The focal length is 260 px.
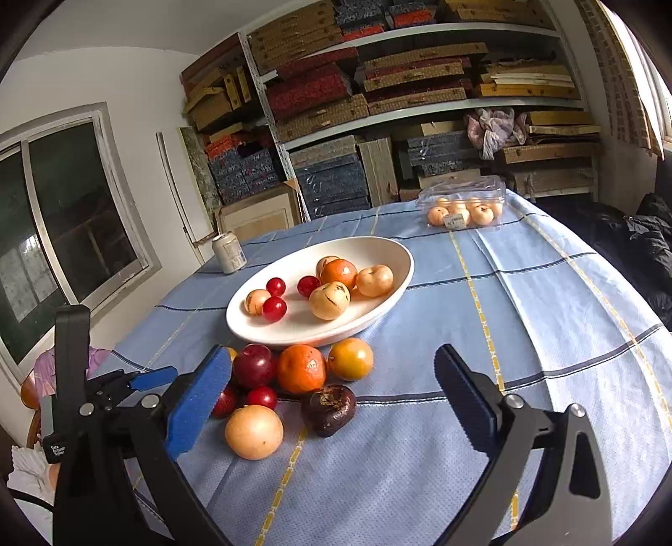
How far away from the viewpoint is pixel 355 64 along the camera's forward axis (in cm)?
105.1

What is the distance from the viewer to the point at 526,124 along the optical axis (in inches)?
33.40

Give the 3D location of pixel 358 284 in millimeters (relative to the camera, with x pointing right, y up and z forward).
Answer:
(32, -10, 305)

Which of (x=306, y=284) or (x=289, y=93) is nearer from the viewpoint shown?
(x=306, y=284)

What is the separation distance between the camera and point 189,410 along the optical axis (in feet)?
0.23

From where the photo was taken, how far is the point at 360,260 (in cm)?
40.7

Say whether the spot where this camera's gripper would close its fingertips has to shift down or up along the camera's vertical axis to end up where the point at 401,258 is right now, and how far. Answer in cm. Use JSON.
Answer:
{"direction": "up", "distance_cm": 6.1}

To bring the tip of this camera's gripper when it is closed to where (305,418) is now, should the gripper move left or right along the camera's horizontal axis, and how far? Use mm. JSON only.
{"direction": "left", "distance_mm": 22}

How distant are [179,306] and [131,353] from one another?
0.517 feet

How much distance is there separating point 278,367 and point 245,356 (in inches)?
1.19

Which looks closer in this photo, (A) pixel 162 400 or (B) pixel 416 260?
(A) pixel 162 400

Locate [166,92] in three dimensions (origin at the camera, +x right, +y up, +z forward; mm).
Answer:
(-1199, 1329, 1212)

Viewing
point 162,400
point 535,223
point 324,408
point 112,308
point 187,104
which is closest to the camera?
point 162,400

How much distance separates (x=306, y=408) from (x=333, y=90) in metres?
1.34

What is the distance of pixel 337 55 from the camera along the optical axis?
92.7 centimetres

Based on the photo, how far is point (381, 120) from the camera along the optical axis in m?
1.15

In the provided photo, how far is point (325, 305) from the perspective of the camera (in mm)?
275

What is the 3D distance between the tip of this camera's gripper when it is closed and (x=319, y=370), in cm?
8.9

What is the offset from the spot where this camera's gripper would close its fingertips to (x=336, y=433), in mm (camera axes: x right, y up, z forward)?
(2, -85, 45)

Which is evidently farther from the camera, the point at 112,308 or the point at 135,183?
the point at 135,183

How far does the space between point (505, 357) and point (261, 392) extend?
0.709 ft

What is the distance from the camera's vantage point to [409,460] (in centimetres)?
13.7

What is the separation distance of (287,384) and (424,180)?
4.282ft

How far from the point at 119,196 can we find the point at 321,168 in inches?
49.11

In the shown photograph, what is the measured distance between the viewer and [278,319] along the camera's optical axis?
320mm

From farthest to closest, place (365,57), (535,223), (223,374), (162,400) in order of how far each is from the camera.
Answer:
(365,57) > (535,223) > (223,374) > (162,400)

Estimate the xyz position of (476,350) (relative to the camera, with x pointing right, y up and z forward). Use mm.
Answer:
(129, -67, 199)
